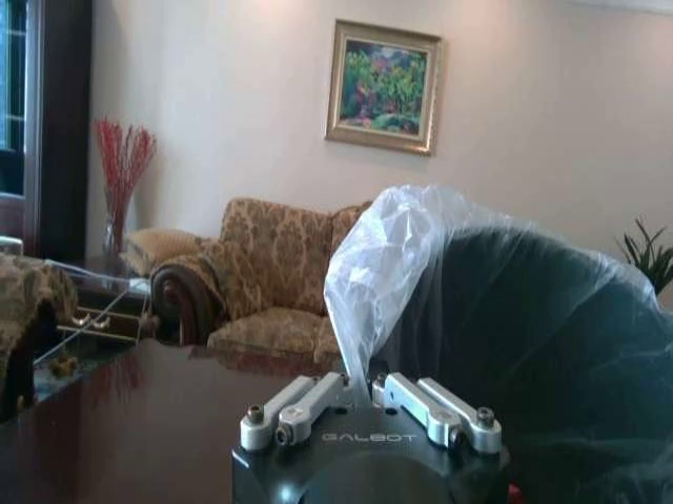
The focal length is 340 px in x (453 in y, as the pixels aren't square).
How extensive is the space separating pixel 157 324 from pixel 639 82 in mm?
3476

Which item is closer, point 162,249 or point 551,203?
point 162,249

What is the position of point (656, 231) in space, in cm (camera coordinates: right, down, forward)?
(240.2, -11.8, 255.6)

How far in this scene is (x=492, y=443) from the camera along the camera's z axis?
0.13 metres

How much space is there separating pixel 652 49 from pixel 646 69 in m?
0.11

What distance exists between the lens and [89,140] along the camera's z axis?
2576 mm

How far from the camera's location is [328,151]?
2574 mm

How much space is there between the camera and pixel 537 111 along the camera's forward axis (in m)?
2.53

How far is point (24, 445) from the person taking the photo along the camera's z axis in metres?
0.70

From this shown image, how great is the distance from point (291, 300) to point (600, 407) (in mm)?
2078

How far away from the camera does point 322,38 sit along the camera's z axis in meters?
2.51

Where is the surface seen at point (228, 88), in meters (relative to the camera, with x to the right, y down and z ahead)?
(-0.826, -0.922, 2.554)

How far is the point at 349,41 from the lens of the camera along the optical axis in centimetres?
249.9

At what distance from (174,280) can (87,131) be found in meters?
1.57

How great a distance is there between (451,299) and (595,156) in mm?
3006

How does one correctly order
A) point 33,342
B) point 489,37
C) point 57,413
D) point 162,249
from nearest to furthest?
point 57,413 → point 33,342 → point 162,249 → point 489,37

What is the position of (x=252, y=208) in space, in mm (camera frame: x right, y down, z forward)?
(-582, -226, 2309)

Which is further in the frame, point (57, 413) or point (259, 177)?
point (259, 177)

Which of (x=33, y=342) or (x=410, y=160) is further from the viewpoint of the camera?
(x=410, y=160)

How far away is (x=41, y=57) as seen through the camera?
7.058 feet

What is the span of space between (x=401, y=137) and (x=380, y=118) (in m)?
0.19

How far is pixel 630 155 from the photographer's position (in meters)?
2.54

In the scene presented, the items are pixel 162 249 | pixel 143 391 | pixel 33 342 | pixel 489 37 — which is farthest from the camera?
pixel 489 37
